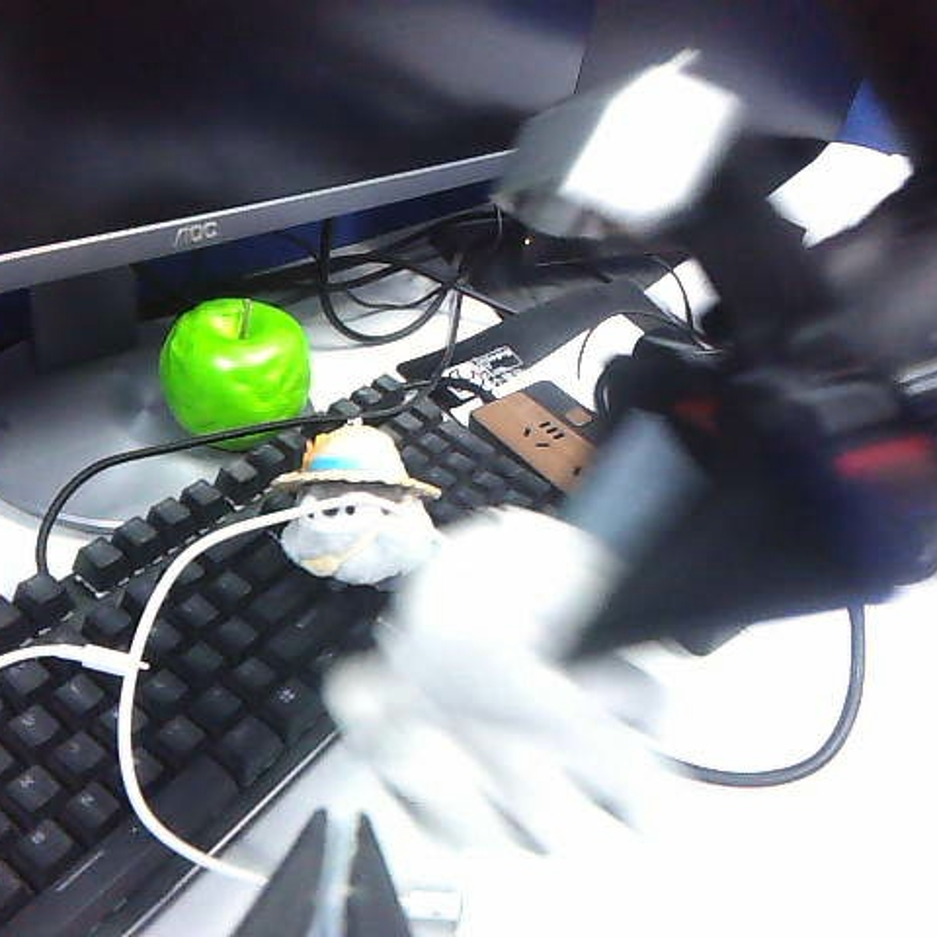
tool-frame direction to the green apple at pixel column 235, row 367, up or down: down
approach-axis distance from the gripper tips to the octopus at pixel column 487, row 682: 8.6 cm
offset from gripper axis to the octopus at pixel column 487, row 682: right 2.2 cm; down 5.8 cm
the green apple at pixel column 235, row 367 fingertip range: 38.3 cm
